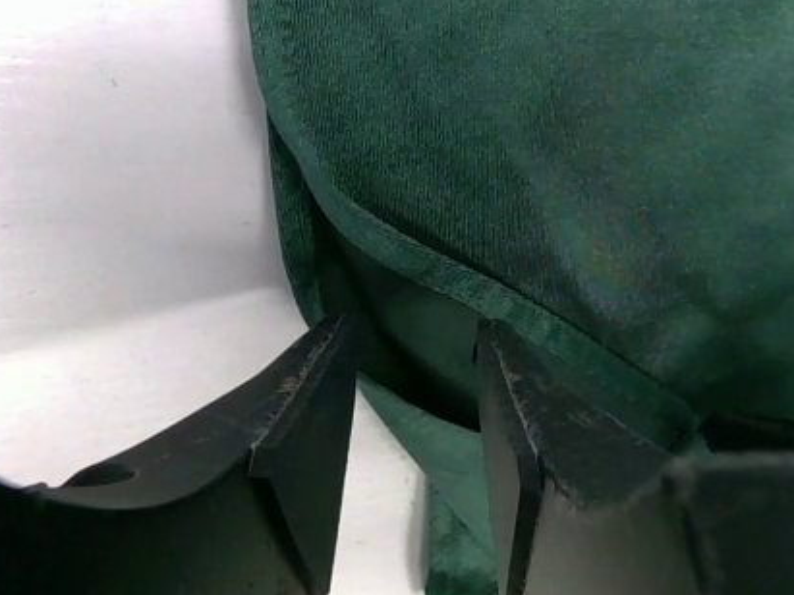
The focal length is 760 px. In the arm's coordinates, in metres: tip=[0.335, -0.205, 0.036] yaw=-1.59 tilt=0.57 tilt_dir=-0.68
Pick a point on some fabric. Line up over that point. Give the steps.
Fabric: pixel (659, 74)
Where the gripper would land: (383, 286)
Error right in the picture ≈ 0.066 m
Error up in the picture ≈ 0.041 m
Picture right, in the arm's axes = (cos(yaw), sin(yaw)) = (cos(-1.59), sin(-1.59)) = (-0.019, -1.000)
Picture up, in the arm's axes = (-sin(yaw), cos(yaw)) = (1.000, -0.019)
Move = error right * picture right + error up * picture up = 0.066 * (-0.019, -1.000) + 0.041 * (1.000, -0.019) = (0.040, -0.067) m
Goal = tip + move = (0.335, -0.205) + (0.040, -0.067) = (0.375, -0.272) m
Distance to move = sqrt(0.040^2 + (-0.067)^2) = 0.078 m
Lined up to begin with (within 0.02 m)? 0.078 >= 0.02, so no
